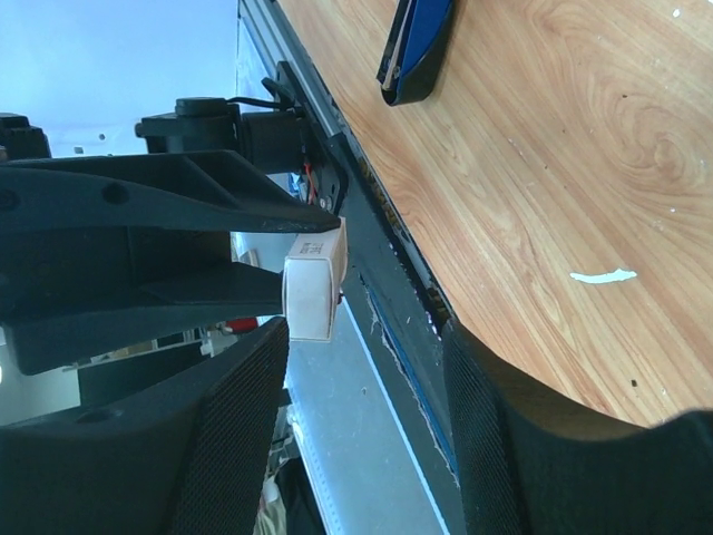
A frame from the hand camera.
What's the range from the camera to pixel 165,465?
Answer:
6.6 cm.
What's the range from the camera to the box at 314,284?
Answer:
16.0 cm.
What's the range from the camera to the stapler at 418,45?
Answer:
26.4 cm.
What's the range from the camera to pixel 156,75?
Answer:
71.3 cm.
